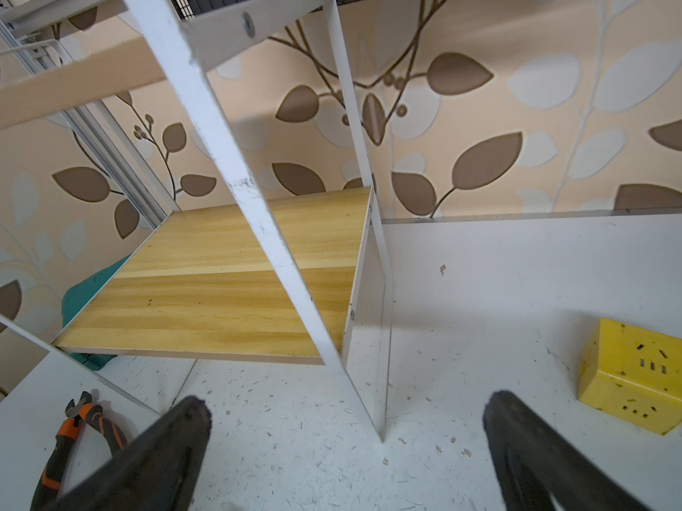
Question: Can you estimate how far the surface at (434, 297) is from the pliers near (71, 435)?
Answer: about 20.2 in

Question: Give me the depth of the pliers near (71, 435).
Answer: about 15.0 in

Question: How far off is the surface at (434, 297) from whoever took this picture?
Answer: about 16.0 in

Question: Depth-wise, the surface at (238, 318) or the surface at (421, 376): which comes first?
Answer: the surface at (238, 318)

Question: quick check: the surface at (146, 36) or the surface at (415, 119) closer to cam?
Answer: the surface at (146, 36)

